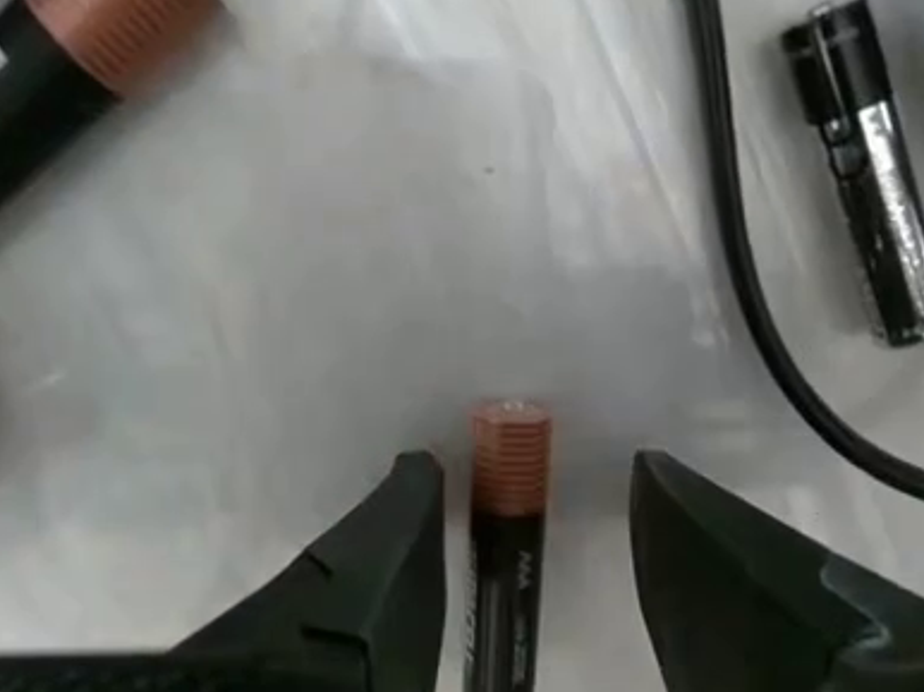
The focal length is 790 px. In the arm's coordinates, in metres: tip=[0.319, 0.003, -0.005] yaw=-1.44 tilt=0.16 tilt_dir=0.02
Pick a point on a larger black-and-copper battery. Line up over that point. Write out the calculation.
Larger black-and-copper battery: pixel (1, 92)
Going straight down, the gripper lands at: (552, 501)
Error right in the image ≈ -0.065 m
Error up in the image ≈ 0.053 m
Image right, in the arm's axes = (cos(yaw), sin(yaw)) = (cos(-1.44), sin(-1.44)) = (0.130, -0.991)
Image up, in the arm's axes = (-sin(yaw), cos(yaw)) = (0.991, 0.130)
Move = error right × image right + error up × image up = -0.065 × (0.130, -0.991) + 0.053 × (0.991, 0.130) = (0.044, 0.071) m
New position = tip + move = (0.319, 0.003) + (0.044, 0.071) = (0.363, 0.074) m
Length of the move = √(0.044² + 0.071²) = 0.084 m
Already lined up (within 0.02 m)? 0.084 ≥ 0.02, so no
